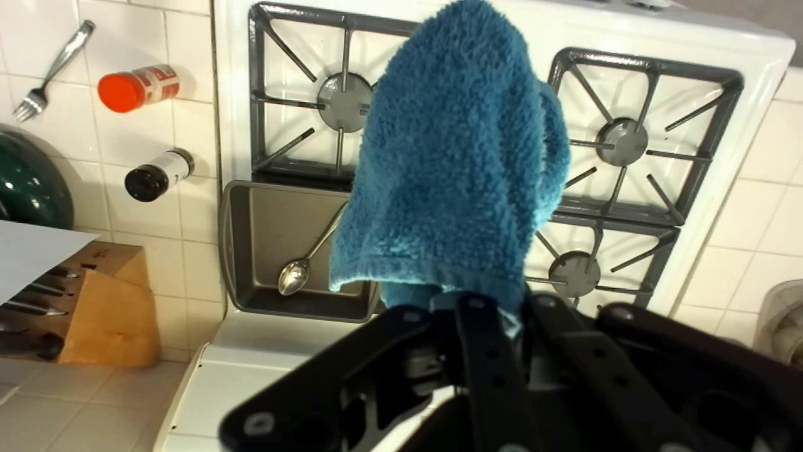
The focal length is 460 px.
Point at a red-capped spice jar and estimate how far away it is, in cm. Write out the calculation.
Position in the image: (137, 88)
Opposite edges: (135, 69), (142, 106)
Span in the image = sqrt((142 - 135)^2 + (106 - 69)^2) = 38 px
Actual span: about 4.6 cm
Depth = focal length * actual span / span in the image = 460 * 4.6 / 38 = 55.7 cm
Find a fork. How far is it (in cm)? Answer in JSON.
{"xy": [56, 69], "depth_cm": 62.2}
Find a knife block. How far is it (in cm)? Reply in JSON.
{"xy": [113, 314], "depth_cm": 66.8}
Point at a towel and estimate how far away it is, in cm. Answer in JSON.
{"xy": [454, 156], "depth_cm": 13.7}
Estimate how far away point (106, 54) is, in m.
0.616
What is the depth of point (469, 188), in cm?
13.5
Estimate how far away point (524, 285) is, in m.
0.135
